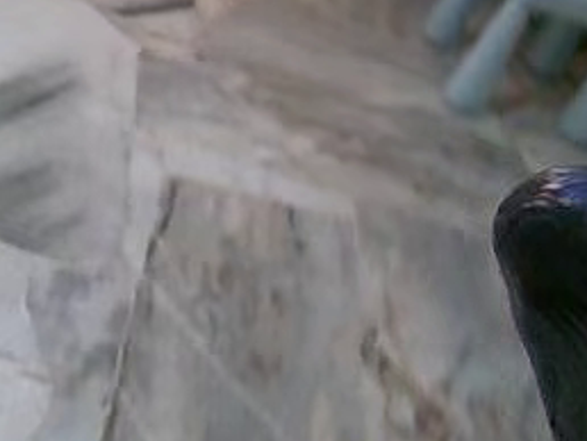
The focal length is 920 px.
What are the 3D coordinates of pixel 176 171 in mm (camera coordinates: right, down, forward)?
(-180, -76, 1406)

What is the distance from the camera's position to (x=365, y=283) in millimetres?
1383

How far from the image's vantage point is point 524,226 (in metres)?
0.100

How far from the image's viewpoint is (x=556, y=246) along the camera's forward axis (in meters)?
0.094

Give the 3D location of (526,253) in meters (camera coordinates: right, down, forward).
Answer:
(0.024, 0.003, 0.100)

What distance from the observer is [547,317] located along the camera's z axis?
9.9 centimetres

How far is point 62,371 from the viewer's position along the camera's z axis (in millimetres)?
1068

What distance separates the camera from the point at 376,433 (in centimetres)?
118.9

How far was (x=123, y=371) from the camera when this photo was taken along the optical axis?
3.614 feet

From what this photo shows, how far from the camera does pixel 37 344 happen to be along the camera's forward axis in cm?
108.2

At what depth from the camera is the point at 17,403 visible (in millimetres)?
1015
